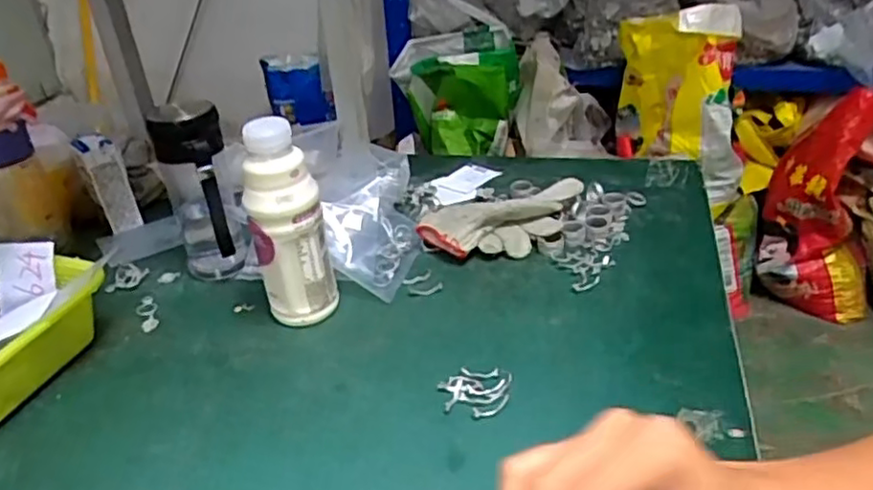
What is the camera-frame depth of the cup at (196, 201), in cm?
69.2
